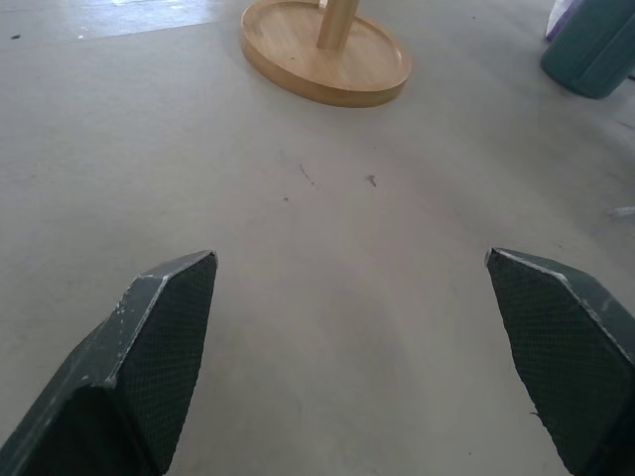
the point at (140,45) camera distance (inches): 8.6
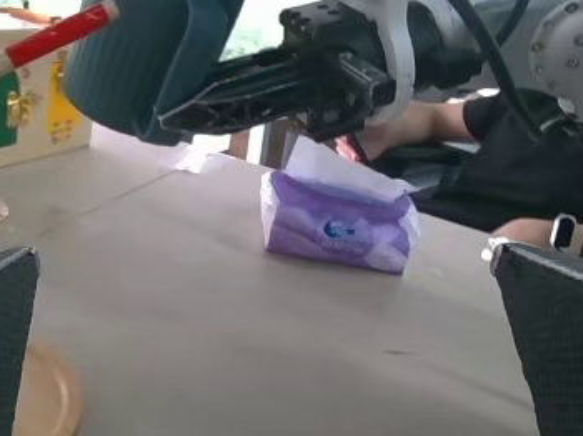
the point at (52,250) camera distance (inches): 18.0
